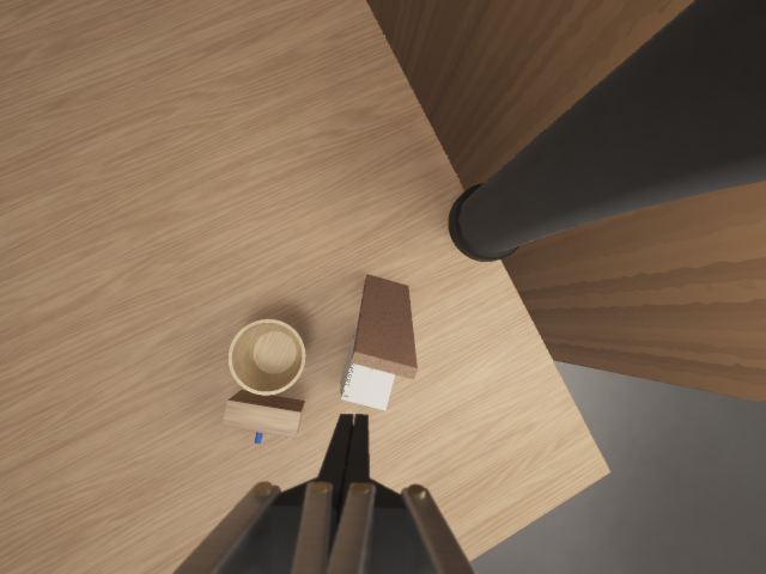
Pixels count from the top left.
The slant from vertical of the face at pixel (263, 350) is 90 degrees.
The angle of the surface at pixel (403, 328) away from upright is 27 degrees.
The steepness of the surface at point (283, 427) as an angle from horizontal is 0 degrees.
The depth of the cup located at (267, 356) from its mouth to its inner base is 0.05 meters.
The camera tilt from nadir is 8 degrees.
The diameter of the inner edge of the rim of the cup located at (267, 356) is 0.07 meters.
